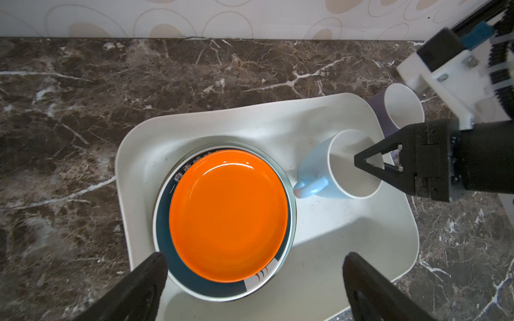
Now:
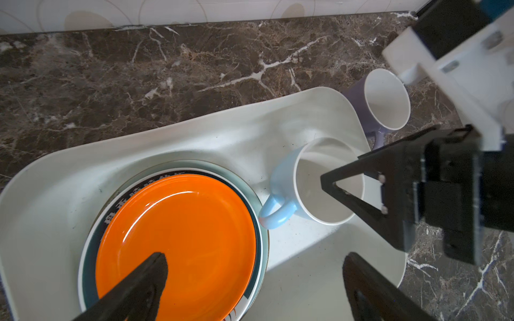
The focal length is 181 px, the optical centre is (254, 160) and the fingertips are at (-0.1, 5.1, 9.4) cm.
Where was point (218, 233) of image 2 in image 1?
[256, 200]
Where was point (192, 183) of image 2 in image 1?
[240, 157]
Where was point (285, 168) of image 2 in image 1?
[318, 153]
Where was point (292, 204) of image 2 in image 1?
[323, 179]
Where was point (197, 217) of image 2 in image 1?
[241, 185]
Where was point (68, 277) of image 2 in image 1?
[144, 223]
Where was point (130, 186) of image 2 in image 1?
[193, 155]
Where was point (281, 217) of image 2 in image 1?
[314, 187]
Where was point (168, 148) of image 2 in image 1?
[220, 131]
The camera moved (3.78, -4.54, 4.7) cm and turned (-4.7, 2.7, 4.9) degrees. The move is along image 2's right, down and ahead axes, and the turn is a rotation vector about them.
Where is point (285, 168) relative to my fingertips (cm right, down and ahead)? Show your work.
Same point in image 1: (318, 153)
Lens distortion: small
With the camera's turn undone = (318, 153) rotated by (4.7, -2.7, -4.9) degrees = (308, 133)
Parallax in y = 133 - 168 = -35 px
Pixels from centre = 133 - 160 = -27 px
Depth = (focal length * move down - pixels from centre * move ahead) / parallax = (181 * (-4.54) - (-27) * 4.7) / (-35) = (-821.74 - (-126.9)) / (-35) = -694.84 / (-35) = 19.9 cm
Right of the camera = (x - centre x) * depth / focal length = (285 - 254) * 19.9 / 181 = 3.4 cm
Down from the camera = (y - centre y) * depth / focal length = (168 - 160) * 19.9 / 181 = 0.9 cm
Offset = (right, down, depth) - fingertips = (3.4, 0.9, 19.9) - (-0.1, 5.1, 9.4) = (3.5, -4.2, 10.5) cm
Would closing now pinch that exact spot? no
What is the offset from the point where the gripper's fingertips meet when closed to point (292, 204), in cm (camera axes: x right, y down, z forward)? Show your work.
Same point in image 1: (323, 179)
Lens distortion: small
With the camera's turn undone = (323, 179) rotated by (4.7, -2.7, -4.9) degrees = (314, 158)
Parallax in y = 158 - 204 = -46 px
Pixels from centre = 158 - 160 = -2 px
Depth = (focal length * move down - pixels from centre * move ahead) / parallax = (181 * (-4.54) - (-2) * 4.7) / (-46) = (-821.74 - (-9.4)) / (-46) = -812.34 / (-46) = 17.7 cm
Right of the camera ~ 3.7 cm
Down from the camera ~ 4.0 cm
Offset = (right, down, depth) - fingertips = (3.7, 4.0, 17.7) - (-0.1, 5.1, 9.4) = (3.8, -1.1, 8.3) cm
Would closing now pinch that exact spot? no
